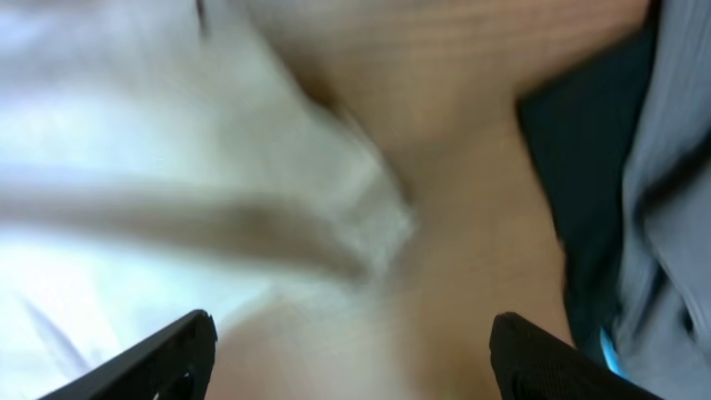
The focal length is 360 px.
[request] Depth reading at pixel 658,276?
A. 408 mm B. 221 mm
[reply] B
[request] From where this photo was taken, how far away is pixel 331,232?
A. 532 mm B. 219 mm C. 342 mm
[reply] B
[request] the camera and pixel 97,370 less than 47 mm apart?
A. No B. Yes
[reply] A
[request] what depth is pixel 488,121 at
A. 204 mm B. 113 mm C. 63 mm
[reply] A
[request] Along the viewing direction, how far away is pixel 353,197?
A. 212 mm B. 424 mm
[reply] A
